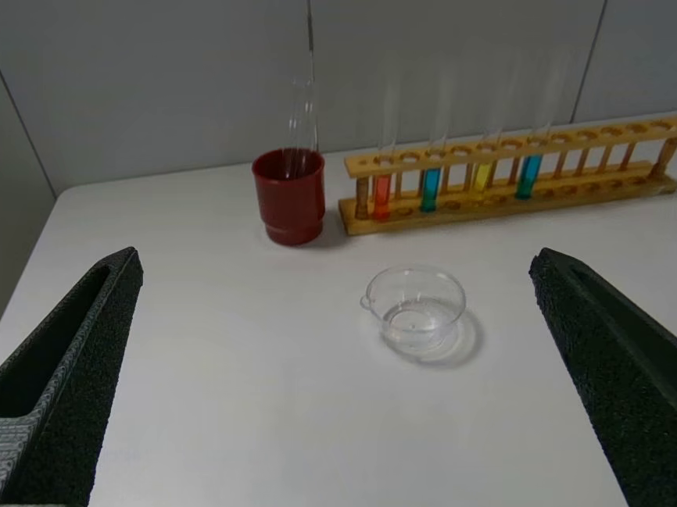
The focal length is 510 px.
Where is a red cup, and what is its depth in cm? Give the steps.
Location: (290, 198)
Edge pixels: (287, 149), (289, 244)
Apparent size = sqrt((289 - 287)^2 + (244 - 149)^2) = 95 px
True size ≈ 11.1 cm
Depth = focal length * true size / apparent size = 510 * 11.1 / 95 = 59.6 cm
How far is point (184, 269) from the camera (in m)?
0.564
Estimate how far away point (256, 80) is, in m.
0.687
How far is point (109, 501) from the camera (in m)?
0.370
